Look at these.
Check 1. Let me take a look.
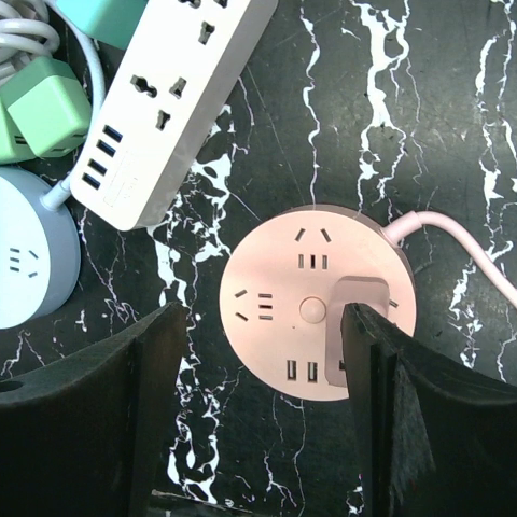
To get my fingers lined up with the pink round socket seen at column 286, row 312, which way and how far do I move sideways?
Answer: 0.9cm right
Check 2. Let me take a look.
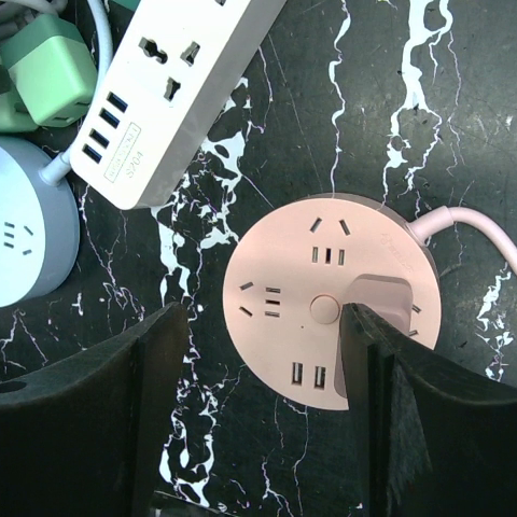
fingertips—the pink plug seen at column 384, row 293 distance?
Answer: 5.4cm
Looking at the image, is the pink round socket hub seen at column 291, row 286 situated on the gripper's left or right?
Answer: Right
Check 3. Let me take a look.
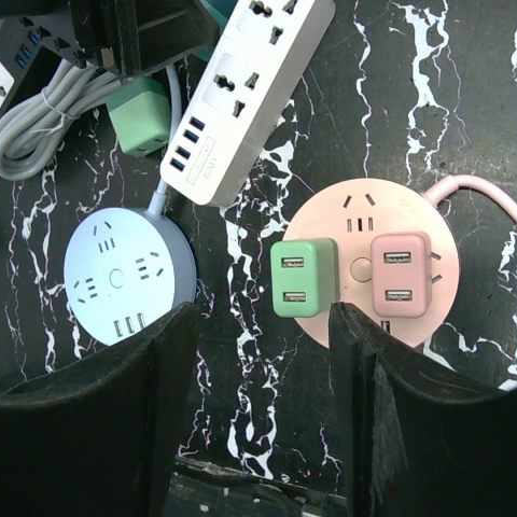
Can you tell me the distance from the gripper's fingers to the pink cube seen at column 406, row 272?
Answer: 8.1cm
